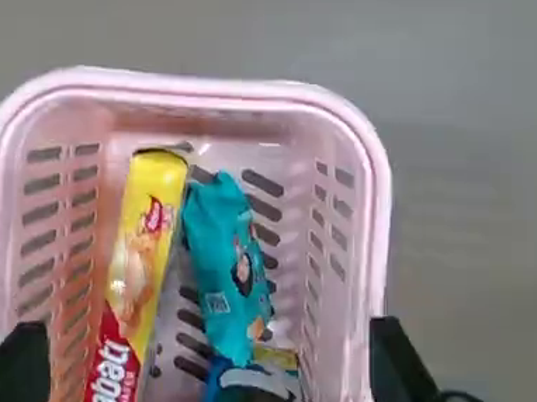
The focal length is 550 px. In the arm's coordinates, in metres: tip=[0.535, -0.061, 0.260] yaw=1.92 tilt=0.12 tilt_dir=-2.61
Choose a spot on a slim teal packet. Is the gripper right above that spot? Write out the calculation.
Slim teal packet: at (227, 262)
Going straight down, the gripper lands at: (240, 211)
Offset right in the image ≈ -0.009 m
Offset up in the image ≈ -0.031 m
Image right, in the arm's axes = (cos(yaw), sin(yaw)) = (cos(1.92), sin(1.92)) = (-0.342, 0.940)
Image up, in the arm's axes = (-sin(yaw), cos(yaw)) = (-0.940, -0.342)
Move = offset right × image right + offset up × image up = -0.009 × (-0.342, 0.940) + (-0.031) × (-0.940, -0.342) = (0.032, 0.002) m
New position = tip + move = (0.535, -0.061) + (0.032, 0.002) = (0.567, -0.059) m
Distance to move = √(0.032² + 0.002²) = 0.032 m
Lined up (within 0.02 m)? 0.032 ≥ 0.02, so no
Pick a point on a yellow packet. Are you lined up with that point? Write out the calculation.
Yellow packet: at (130, 326)
Going straight down, the gripper lands at: (240, 211)
Offset right in the image ≈ -0.062 m
Offset up in the image ≈ -0.057 m
Image right, in the arm's axes = (cos(yaw), sin(yaw)) = (cos(1.92), sin(1.92)) = (-0.342, 0.940)
Image up, in the arm's axes = (-sin(yaw), cos(yaw)) = (-0.940, -0.342)
Move = offset right × image right + offset up × image up = -0.062 × (-0.342, 0.940) + (-0.057) × (-0.940, -0.342) = (0.075, -0.039) m
New position = tip + move = (0.535, -0.061) + (0.075, -0.039) = (0.610, -0.100) m
Distance to move = √(0.075² + (-0.039)²) = 0.085 m
Lined up (within 0.02 m)? 0.085 ≥ 0.02, so no
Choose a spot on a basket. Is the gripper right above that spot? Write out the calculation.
Basket: at (4, 201)
Going straight down, the gripper lands at: (240, 211)
Offset right in the image ≈ -0.112 m
Offset up in the image ≈ 0.022 m
Image right, in the arm's axes = (cos(yaw), sin(yaw)) = (cos(1.92), sin(1.92)) = (-0.342, 0.940)
Image up, in the arm's axes = (-sin(yaw), cos(yaw)) = (-0.940, -0.342)
Move = offset right × image right + offset up × image up = -0.112 × (-0.342, 0.940) + 0.022 × (-0.940, -0.342) = (0.018, -0.113) m
New position = tip + move = (0.535, -0.061) + (0.018, -0.113) = (0.553, -0.174) m
Distance to move = √(0.018² + (-0.113)²) = 0.114 m
Lined up (within 0.02 m)? 0.114 ≥ 0.02, so no
